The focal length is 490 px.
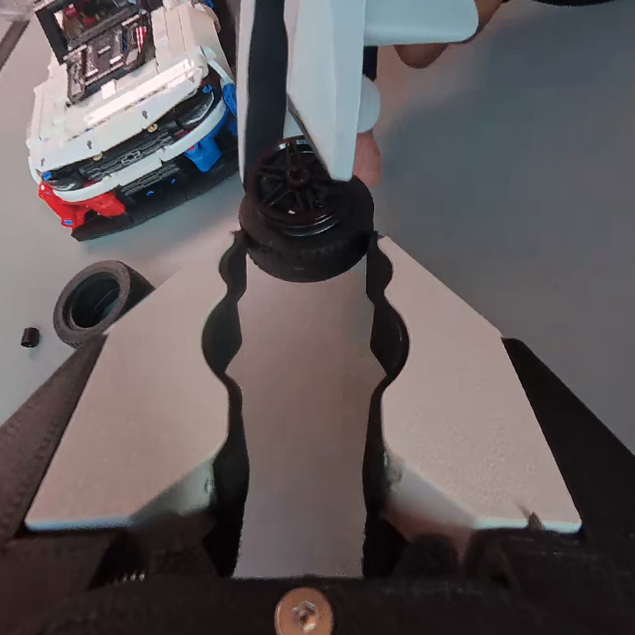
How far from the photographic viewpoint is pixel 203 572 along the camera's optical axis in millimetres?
60

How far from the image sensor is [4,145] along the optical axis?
0.352 meters

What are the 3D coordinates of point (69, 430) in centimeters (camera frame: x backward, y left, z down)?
(-7.5, 3.8, 1.7)

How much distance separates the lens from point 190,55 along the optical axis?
0.744ft

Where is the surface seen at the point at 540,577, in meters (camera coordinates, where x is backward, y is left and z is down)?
(-0.060, -0.026, 0.030)

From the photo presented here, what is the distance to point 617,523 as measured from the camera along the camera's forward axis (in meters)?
0.066

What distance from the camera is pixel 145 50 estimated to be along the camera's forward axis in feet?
0.796

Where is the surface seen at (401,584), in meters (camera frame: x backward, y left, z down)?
(-0.056, -0.009, 0.028)

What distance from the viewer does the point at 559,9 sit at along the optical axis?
0.222 m

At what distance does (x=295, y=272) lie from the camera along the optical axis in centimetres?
14.3

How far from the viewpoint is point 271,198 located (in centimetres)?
13.5

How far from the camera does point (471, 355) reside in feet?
0.301
